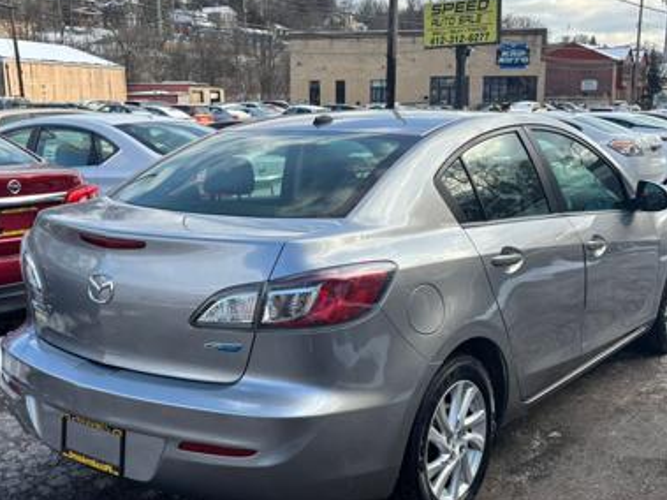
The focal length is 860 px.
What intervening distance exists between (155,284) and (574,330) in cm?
221

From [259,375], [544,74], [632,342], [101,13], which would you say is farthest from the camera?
[101,13]

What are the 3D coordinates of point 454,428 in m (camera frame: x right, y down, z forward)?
(0.48, 0.70, 3.32)

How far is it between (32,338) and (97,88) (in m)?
69.5

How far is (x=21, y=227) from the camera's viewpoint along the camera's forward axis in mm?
5490

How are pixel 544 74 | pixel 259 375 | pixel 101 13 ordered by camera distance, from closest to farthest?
pixel 259 375 < pixel 544 74 < pixel 101 13

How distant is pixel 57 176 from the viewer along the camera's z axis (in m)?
5.82

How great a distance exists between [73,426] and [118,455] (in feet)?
0.81

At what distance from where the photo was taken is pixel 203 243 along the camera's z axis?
2.90 m

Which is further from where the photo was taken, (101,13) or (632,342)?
(101,13)

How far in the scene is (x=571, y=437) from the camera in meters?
4.35

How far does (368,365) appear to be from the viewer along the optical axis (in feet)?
9.39

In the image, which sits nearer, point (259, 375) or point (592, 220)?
point (259, 375)

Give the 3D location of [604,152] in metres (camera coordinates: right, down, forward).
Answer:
(1.55, -0.55, 4.94)

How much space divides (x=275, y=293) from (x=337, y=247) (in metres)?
0.29

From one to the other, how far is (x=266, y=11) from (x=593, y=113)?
201 feet

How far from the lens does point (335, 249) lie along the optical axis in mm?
2886

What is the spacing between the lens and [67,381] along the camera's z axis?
3.06 meters

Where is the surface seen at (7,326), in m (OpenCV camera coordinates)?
(-2.40, 0.57, 6.28)

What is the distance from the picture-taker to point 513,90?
6500 centimetres

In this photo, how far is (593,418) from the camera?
462 cm

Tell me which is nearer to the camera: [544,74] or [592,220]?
[592,220]

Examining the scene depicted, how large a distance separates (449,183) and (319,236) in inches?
33.3
